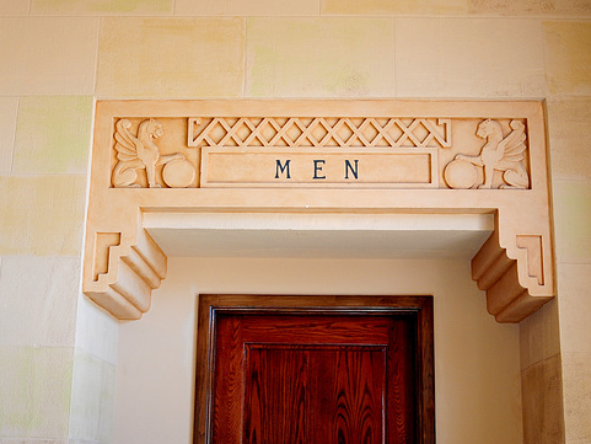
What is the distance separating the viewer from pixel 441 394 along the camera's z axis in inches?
157

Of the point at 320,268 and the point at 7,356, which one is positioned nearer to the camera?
the point at 7,356

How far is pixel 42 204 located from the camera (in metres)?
3.54

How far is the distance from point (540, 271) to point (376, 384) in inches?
41.2

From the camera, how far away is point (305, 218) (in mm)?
3599

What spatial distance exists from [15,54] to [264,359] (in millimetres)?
1766

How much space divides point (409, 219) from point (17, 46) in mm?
1819

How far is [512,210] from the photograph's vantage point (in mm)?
3506

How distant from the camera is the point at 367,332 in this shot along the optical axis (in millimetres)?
4159

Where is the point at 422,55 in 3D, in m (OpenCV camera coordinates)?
(0.53, -0.70, 3.68)

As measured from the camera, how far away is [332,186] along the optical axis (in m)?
3.56

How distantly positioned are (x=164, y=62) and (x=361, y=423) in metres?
1.86

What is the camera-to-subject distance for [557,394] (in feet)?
11.1

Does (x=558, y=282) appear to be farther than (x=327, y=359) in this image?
No

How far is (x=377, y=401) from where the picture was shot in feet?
13.4

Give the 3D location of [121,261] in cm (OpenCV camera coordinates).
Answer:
(-71, 16, 356)

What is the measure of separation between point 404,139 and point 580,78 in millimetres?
783

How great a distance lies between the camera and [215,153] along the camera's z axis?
3625 millimetres

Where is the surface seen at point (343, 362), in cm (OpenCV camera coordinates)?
(23, 67, 413)

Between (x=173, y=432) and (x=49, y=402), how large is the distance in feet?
2.61
